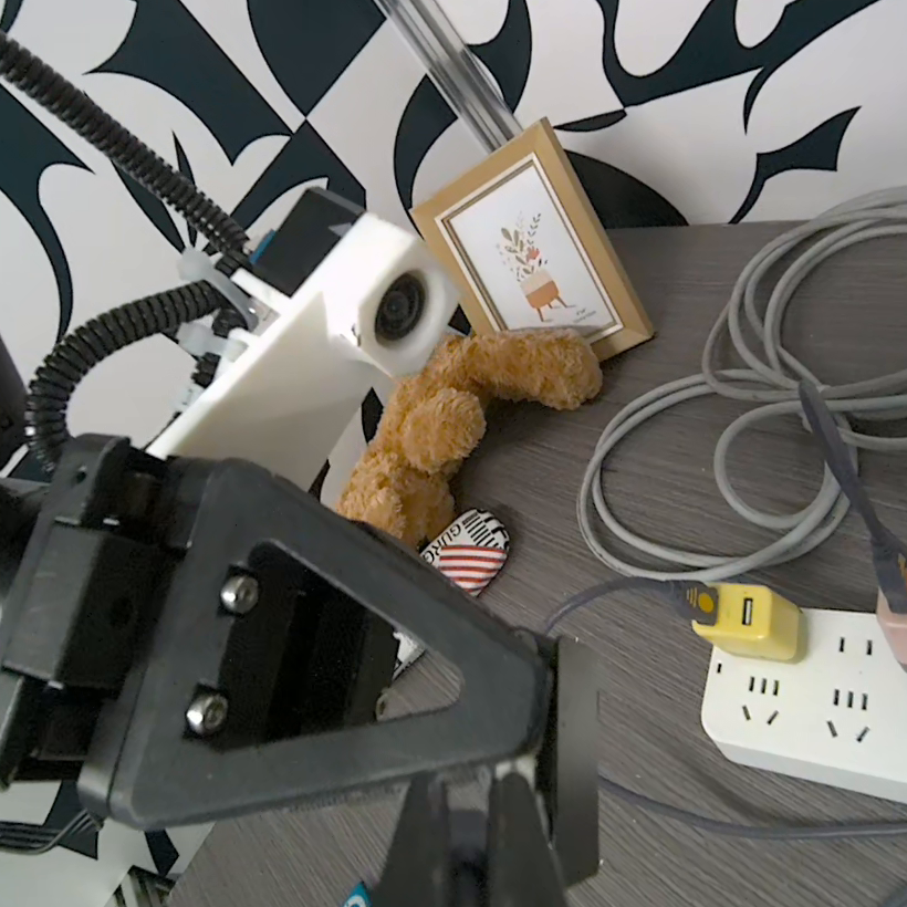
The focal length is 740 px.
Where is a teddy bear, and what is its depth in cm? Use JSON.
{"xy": [532, 363], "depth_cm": 62.2}
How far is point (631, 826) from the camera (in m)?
0.408
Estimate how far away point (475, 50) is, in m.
0.720
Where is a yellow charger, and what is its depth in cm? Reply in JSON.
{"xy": [747, 621], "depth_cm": 35.5}
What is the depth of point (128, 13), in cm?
58.3
